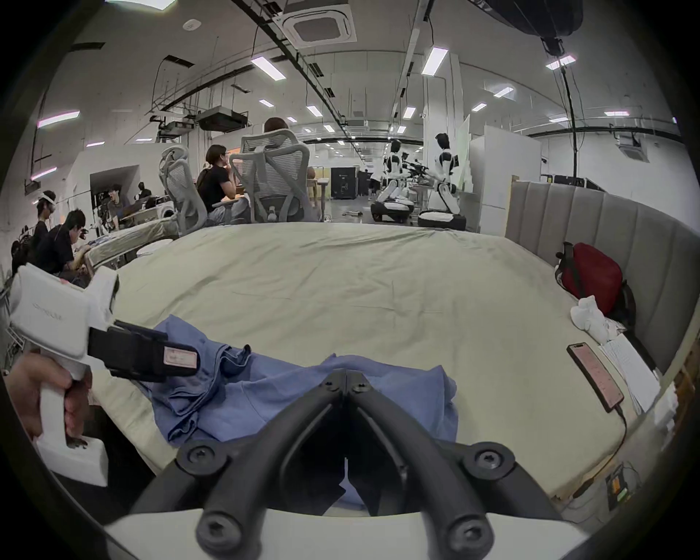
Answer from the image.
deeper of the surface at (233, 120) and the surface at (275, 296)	surface at (233, 120)
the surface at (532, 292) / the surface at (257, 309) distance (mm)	669
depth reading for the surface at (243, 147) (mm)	956
